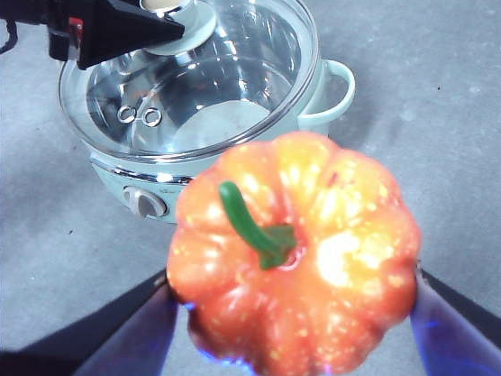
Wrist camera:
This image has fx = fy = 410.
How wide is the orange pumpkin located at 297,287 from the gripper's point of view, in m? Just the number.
0.07

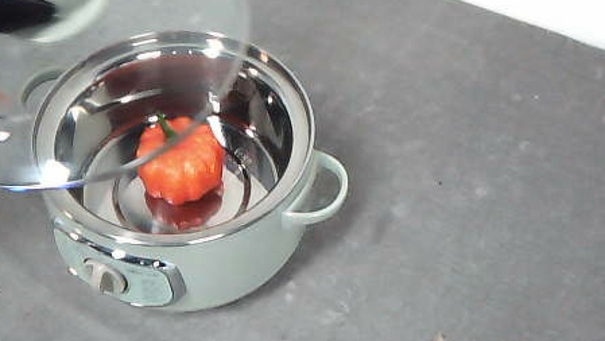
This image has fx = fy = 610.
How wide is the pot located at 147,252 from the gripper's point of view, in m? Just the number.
0.24

